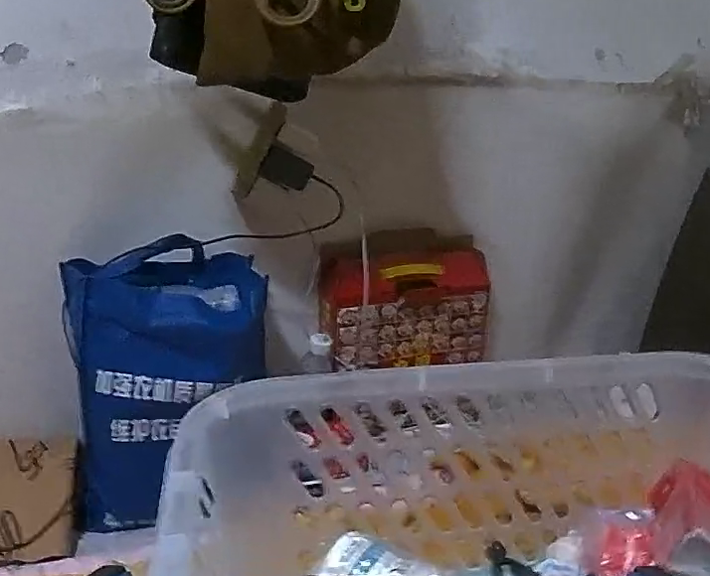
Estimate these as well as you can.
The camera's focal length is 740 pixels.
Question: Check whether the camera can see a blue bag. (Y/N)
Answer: Y

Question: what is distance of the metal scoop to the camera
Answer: The camera can't see the metal scoop from here.

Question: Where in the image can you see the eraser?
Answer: There isn't an eraser in this view.

